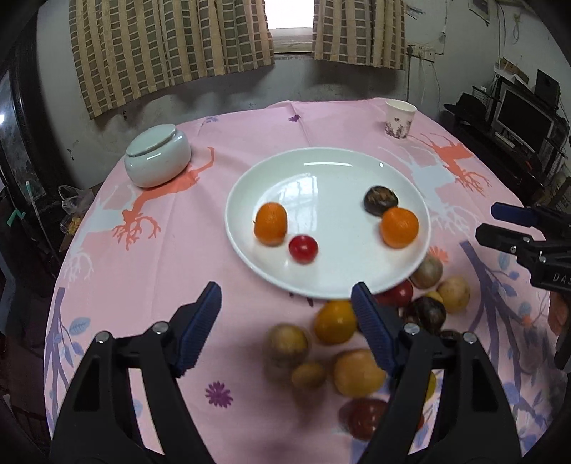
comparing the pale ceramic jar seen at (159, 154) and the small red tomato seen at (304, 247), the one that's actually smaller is the small red tomato.
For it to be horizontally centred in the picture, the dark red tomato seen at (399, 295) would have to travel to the left.
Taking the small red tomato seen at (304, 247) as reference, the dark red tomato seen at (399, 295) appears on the right side in the photo.
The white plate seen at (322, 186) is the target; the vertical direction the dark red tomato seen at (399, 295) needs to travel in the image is up.
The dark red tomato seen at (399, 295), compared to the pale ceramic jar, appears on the right side in the image.
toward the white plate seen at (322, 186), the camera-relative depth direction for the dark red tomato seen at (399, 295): farther
